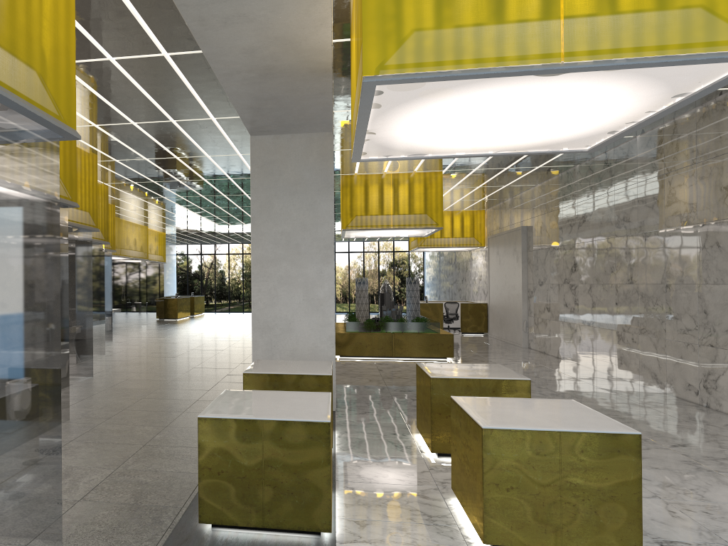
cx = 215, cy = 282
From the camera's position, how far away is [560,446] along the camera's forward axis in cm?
532

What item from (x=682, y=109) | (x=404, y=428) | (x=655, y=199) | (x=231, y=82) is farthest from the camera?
(x=655, y=199)

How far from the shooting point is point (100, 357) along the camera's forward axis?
20243 mm

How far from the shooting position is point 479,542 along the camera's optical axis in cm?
572

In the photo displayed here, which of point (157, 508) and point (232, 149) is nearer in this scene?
point (157, 508)

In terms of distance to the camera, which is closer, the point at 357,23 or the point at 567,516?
the point at 567,516

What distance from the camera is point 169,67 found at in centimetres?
968

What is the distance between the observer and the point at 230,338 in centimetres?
2745

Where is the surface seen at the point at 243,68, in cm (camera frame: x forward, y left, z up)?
(822, -38, 289)

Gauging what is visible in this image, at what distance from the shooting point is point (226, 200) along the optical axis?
82.6 ft

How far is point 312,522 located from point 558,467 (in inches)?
87.8

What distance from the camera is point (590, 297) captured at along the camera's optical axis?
17130 mm

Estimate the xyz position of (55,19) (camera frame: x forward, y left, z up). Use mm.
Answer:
(5474, 1442, 2370)

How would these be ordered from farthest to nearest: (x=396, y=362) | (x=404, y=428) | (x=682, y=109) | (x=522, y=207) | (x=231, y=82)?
(x=522, y=207) → (x=396, y=362) → (x=682, y=109) → (x=404, y=428) → (x=231, y=82)

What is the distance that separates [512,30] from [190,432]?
291 inches

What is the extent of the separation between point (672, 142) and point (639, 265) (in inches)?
117

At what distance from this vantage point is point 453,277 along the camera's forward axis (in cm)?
3694

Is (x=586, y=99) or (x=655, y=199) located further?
(x=655, y=199)

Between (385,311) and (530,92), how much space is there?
55.1ft

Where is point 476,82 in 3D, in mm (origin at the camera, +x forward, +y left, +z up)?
(5151, -2215, 1699)

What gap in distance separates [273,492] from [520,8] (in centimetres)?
470

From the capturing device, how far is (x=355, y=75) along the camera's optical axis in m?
6.59

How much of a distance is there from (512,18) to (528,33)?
0.57 feet
